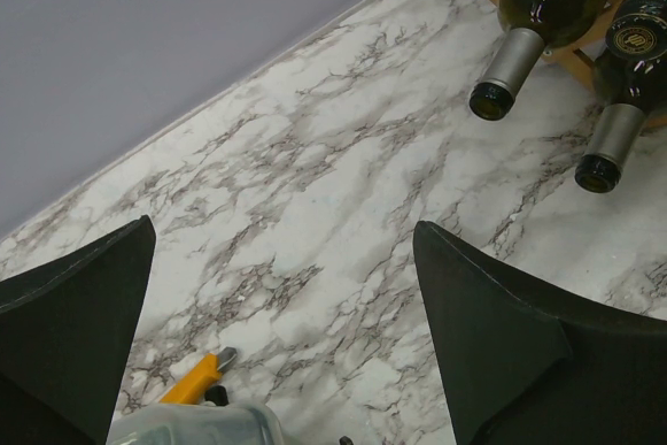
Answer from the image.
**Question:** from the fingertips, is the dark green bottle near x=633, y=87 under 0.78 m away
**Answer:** yes

